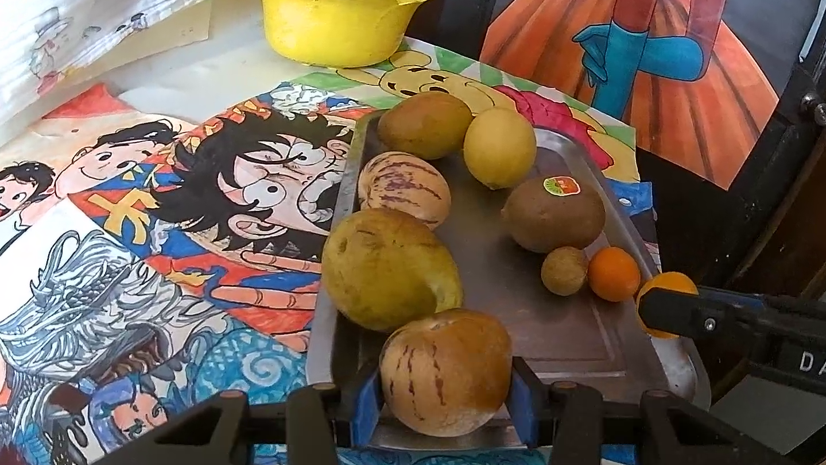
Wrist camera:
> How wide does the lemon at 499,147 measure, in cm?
5.3 cm
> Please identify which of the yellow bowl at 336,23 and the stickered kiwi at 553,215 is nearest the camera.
the stickered kiwi
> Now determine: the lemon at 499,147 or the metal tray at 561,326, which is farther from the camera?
the lemon
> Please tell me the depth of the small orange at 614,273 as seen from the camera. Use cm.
23.5 cm
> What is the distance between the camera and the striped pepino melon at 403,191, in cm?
21.9 cm
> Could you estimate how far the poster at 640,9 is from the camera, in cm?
61.5 cm
